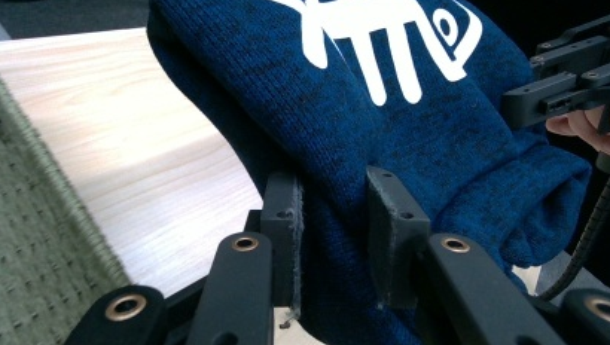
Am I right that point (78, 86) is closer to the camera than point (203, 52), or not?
no
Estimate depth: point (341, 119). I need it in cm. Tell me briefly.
About 9.5 centimetres from the camera.
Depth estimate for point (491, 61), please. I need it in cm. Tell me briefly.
Approximately 18.9 centimetres.
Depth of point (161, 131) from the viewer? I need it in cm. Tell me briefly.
Approximately 34.3 centimetres.
